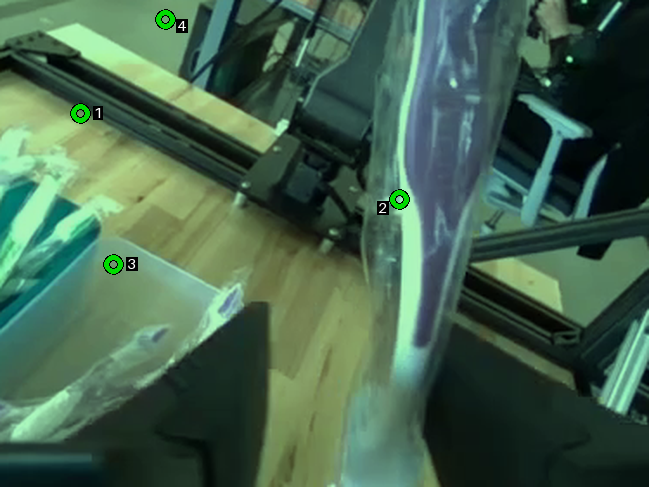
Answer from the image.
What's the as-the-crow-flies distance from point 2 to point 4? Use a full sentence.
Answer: A straight line from point 2 to point 4 would be 358.4 centimetres long.
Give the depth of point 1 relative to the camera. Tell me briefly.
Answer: The distance between the lens and point 1 is 62.3 centimetres.
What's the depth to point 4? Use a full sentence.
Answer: Seen from the camera, point 4 lies at a depth of 327.0 centimetres.
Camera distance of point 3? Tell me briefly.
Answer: Point 3 is at a depth of 40.8 centimetres.
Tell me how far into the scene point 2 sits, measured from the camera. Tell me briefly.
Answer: The depth at point 2 is 8.2 centimetres.
